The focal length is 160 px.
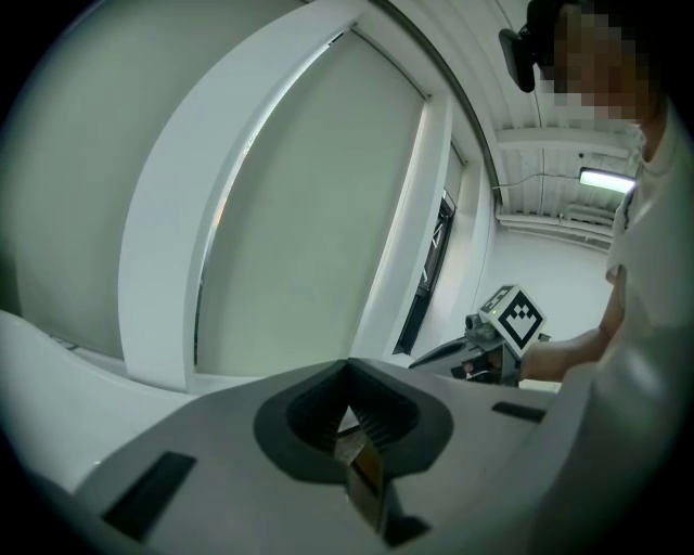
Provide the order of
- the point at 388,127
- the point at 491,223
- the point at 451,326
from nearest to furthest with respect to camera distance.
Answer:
1. the point at 388,127
2. the point at 451,326
3. the point at 491,223

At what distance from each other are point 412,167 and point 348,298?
88.8 cm

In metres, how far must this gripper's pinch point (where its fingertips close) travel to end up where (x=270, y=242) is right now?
0.56

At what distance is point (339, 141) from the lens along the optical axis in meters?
0.60

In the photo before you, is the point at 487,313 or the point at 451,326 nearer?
the point at 487,313

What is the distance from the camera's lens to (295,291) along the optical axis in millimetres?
654

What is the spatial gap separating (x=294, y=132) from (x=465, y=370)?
2.719 ft

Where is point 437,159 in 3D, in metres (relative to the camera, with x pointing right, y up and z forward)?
(0.525, 0.689, 0.761)

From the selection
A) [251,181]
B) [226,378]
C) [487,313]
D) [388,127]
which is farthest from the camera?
[388,127]

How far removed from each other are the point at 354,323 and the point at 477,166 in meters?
2.05

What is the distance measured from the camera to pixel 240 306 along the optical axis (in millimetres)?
537

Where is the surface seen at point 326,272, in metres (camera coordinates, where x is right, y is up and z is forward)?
(-0.091, 0.023, 0.720)

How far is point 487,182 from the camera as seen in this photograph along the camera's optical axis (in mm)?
1472

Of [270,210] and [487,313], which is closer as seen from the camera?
[487,313]

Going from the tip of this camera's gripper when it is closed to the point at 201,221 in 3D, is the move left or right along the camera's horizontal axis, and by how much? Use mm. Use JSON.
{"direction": "left", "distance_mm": 358}

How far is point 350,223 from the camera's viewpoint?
73.6 cm

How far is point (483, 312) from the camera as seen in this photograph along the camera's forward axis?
182 millimetres

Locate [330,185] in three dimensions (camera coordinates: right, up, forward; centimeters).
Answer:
(-7.2, 38.8, 63.4)

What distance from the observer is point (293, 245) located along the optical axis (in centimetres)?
60.8

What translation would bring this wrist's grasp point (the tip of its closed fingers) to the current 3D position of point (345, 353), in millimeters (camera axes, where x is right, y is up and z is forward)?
(-20, -391, 791)

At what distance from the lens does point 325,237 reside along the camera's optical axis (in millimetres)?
680

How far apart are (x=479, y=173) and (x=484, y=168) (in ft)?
0.81

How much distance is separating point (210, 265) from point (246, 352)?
0.38 metres

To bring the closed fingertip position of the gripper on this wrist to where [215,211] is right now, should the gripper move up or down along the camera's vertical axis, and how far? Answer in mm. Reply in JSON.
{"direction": "up", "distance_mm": 255}

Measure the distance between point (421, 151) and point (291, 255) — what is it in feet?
3.36

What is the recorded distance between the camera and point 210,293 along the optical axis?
467 mm

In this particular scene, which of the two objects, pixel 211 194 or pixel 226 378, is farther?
pixel 226 378
